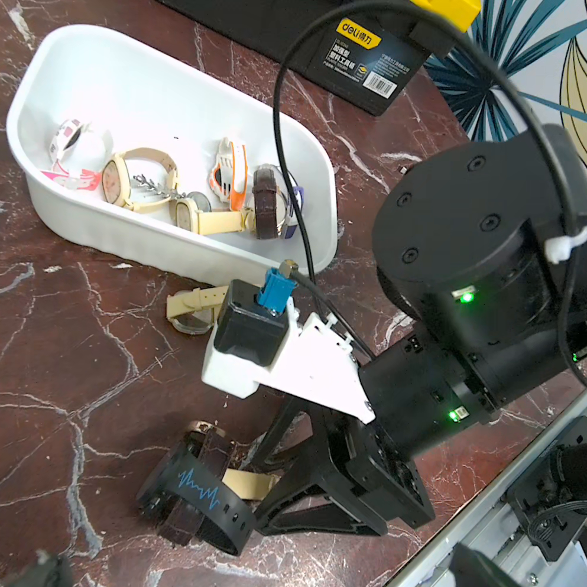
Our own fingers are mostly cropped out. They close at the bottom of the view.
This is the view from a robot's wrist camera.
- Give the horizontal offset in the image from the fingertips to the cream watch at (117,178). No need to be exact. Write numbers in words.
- Left by one hundred ten millimetres
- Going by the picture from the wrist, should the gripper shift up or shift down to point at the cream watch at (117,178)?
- Up
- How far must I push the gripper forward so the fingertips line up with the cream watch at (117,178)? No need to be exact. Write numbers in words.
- Two hundred sixty-five millimetres
